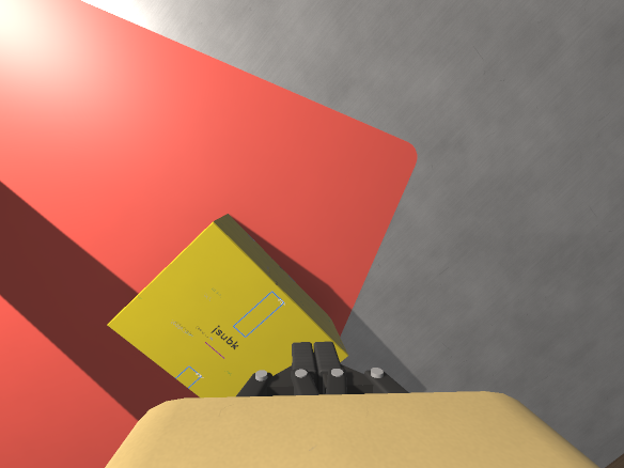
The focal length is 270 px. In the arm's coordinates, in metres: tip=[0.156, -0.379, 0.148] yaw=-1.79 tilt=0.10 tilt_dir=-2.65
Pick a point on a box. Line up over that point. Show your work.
Box: pixel (223, 314)
Going straight down, the gripper lands at: (289, 269)
Gap right in the picture ≈ -0.058 m
Gap up in the picture ≈ -0.014 m
Picture right, in the arm's axes = (cos(yaw), sin(yaw)) = (cos(-1.79), sin(-1.79)) = (-0.217, -0.976)
Picture up, in the arm's axes = (-sin(yaw), cos(yaw)) = (0.976, -0.217)
Move = gap right · picture right + gap up · picture up = -0.058 · (-0.217, -0.976) + (-0.014) · (0.976, -0.217) = (-0.001, 0.060) m
Goal = tip + move = (0.156, -0.379) + (-0.001, 0.060) = (0.155, -0.319) m
Length of the move = √((-0.001)² + 0.060²) = 0.060 m
Lined up to begin with (within 0.02 m)? 0.060 ≥ 0.02, so no
